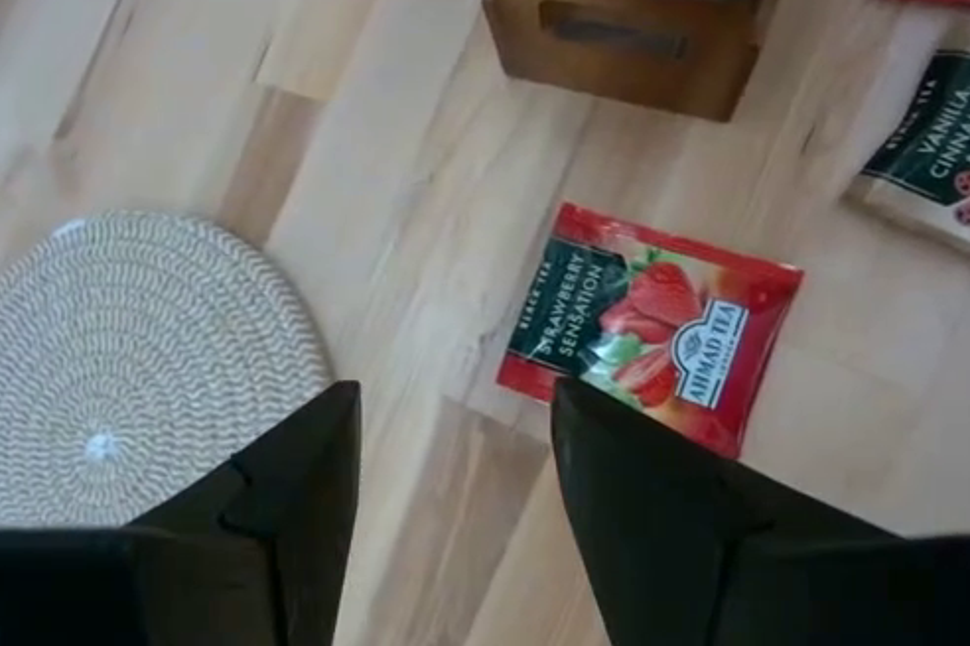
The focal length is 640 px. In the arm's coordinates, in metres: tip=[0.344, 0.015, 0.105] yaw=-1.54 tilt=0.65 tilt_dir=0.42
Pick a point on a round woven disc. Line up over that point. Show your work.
Round woven disc: pixel (113, 361)
Spot straight below the gripper: (527, 433)
Offset right in the picture: about -0.164 m
Offset up in the picture: about 0.032 m
Picture right, in the arm's axes = (cos(yaw), sin(yaw)) = (cos(-1.54), sin(-1.54)) = (0.031, -1.000)
Picture up, in the arm's axes = (-sin(yaw), cos(yaw)) = (1.000, 0.031)
Move = offset right * picture right + offset up * picture up = -0.164 * (0.031, -1.000) + 0.032 * (1.000, 0.031) = (0.027, 0.165) m
Goal = tip + move = (0.344, 0.015) + (0.027, 0.165) = (0.371, 0.180) m
Distance to move = sqrt(0.027^2 + 0.165^2) = 0.167 m
Lined up before the move (within 0.02 m)? 0.167 >= 0.02, so no
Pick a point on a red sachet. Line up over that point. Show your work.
Red sachet: pixel (649, 325)
Spot straight below the gripper: (527, 433)
Offset right in the picture: about 0.041 m
Offset up in the picture: about 0.033 m
Picture right, in the arm's axes = (cos(yaw), sin(yaw)) = (cos(-1.54), sin(-1.54)) = (0.031, -1.000)
Picture up, in the arm's axes = (-sin(yaw), cos(yaw)) = (1.000, 0.031)
Move = offset right * picture right + offset up * picture up = 0.041 * (0.031, -1.000) + 0.033 * (1.000, 0.031) = (0.034, -0.040) m
Goal = tip + move = (0.344, 0.015) + (0.034, -0.040) = (0.378, -0.025) m
Distance to move = sqrt(0.034^2 + (-0.040)^2) = 0.052 m
Lined up before the move (within 0.02 m)? 0.052 >= 0.02, so no
